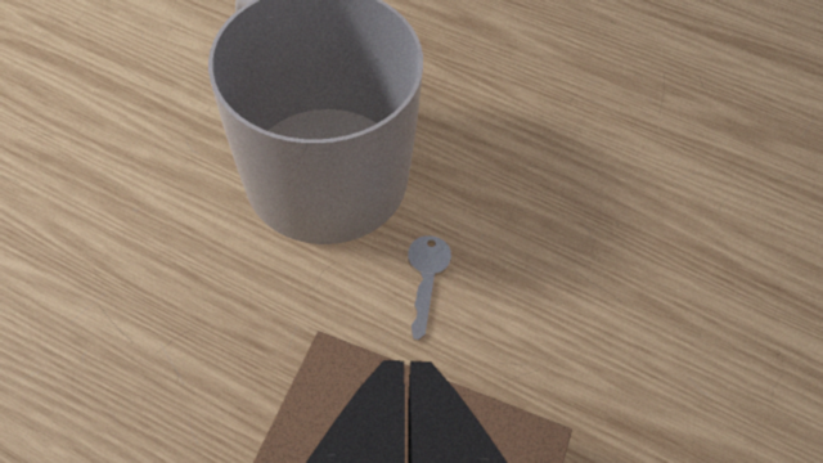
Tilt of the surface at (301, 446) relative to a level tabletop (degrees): 0
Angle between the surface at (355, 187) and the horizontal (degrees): 88
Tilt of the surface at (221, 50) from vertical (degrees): 2
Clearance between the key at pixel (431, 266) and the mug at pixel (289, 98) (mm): 17
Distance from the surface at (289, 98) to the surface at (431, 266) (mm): 110
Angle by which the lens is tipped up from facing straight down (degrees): 31
